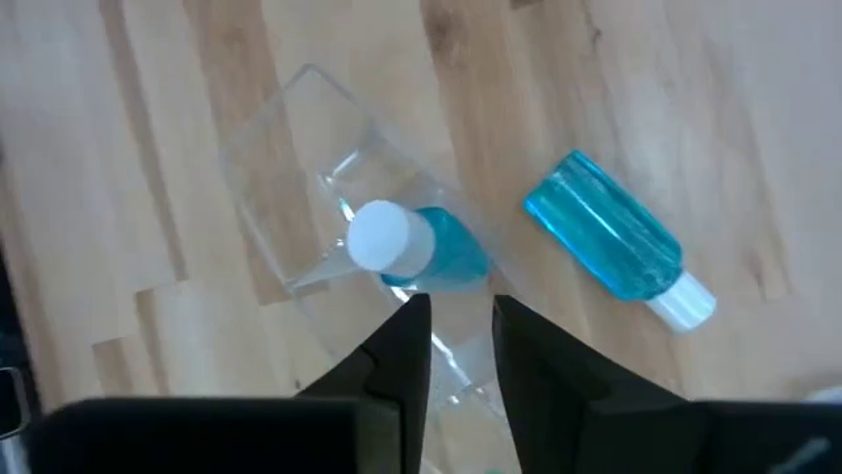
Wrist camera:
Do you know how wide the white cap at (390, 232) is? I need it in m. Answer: approximately 0.028 metres
